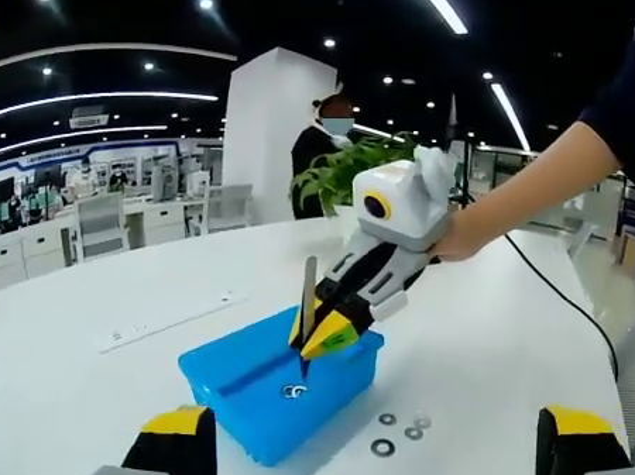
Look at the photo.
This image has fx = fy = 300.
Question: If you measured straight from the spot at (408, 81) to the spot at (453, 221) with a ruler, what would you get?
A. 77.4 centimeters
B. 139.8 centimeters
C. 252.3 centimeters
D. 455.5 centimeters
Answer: D. 455.5 centimeters

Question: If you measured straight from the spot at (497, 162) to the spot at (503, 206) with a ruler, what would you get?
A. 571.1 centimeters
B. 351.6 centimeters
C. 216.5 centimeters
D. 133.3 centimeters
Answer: A. 571.1 centimeters

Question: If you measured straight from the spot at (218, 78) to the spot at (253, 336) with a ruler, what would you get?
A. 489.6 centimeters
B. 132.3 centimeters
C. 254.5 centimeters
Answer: A. 489.6 centimeters

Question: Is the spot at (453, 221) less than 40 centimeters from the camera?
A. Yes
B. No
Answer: A. Yes

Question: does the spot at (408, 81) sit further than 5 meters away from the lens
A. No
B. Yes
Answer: A. No

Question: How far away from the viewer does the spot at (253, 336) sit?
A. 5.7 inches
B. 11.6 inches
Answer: B. 11.6 inches

